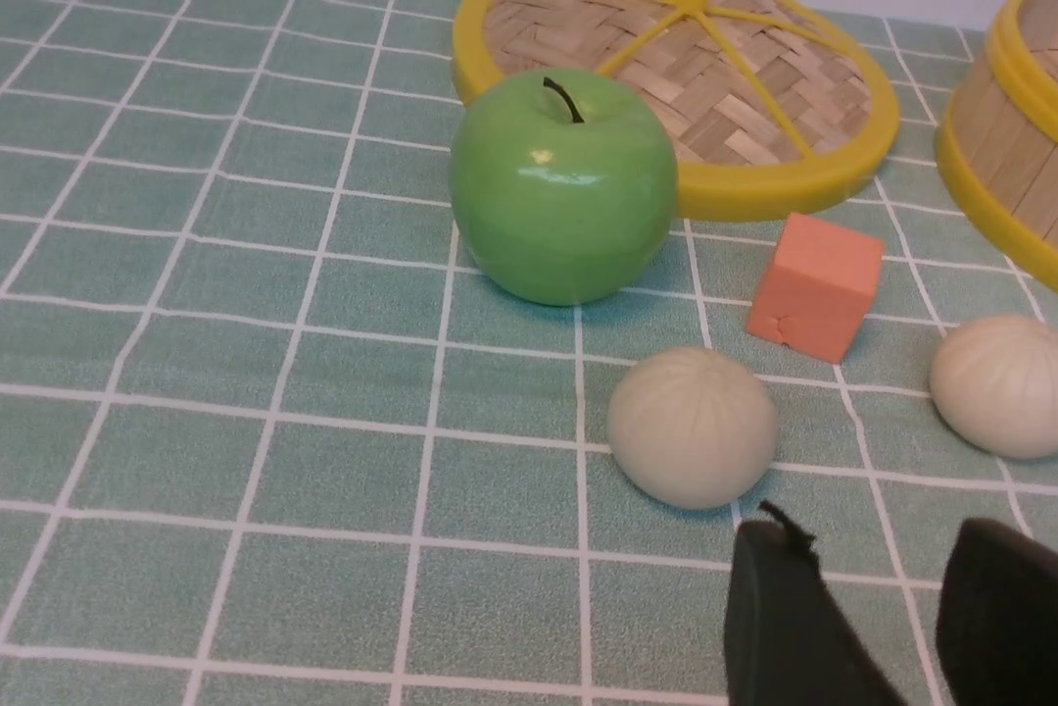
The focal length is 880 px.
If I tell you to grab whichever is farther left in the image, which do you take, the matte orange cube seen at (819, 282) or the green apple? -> the green apple
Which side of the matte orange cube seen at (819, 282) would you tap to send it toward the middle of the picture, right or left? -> right
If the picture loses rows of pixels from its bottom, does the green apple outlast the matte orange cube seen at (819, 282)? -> yes
